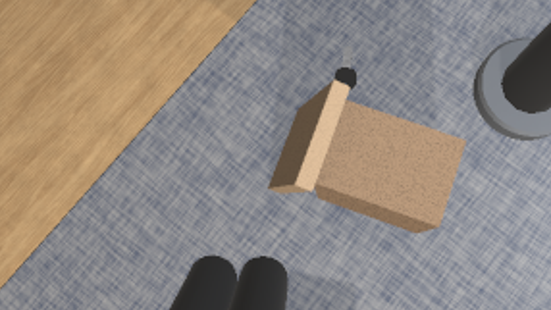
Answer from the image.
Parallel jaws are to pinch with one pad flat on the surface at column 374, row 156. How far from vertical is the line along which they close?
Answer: 0°
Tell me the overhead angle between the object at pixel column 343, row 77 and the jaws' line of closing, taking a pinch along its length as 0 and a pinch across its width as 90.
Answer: 84°
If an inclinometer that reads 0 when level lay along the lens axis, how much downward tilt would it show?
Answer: 77°
